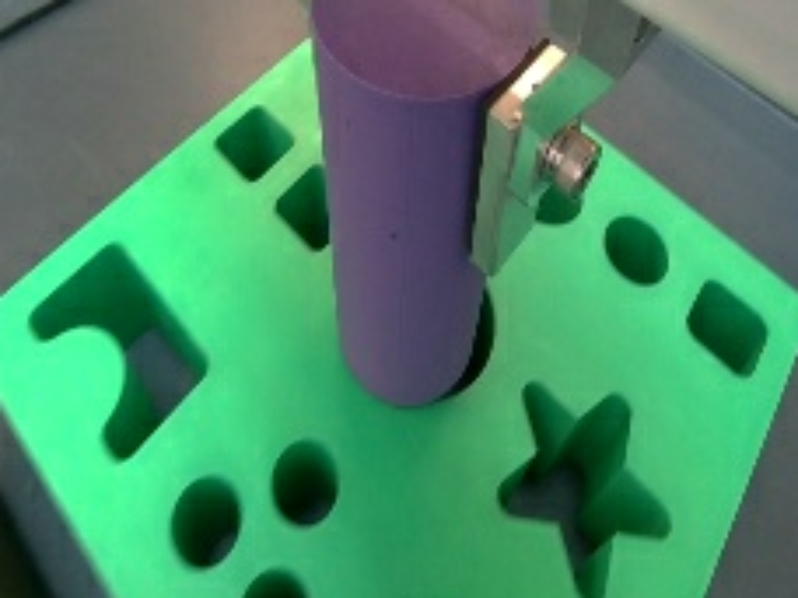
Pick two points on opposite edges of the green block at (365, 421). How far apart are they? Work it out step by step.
True span ~ 25.1 cm
Edge pixels: (16, 291), (720, 555)
Span in pixels = sqrt((720 - 16)**2 + (555 - 291)**2) = 752 px
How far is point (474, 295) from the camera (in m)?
0.155
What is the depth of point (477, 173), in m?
0.122
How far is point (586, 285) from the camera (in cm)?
21.2
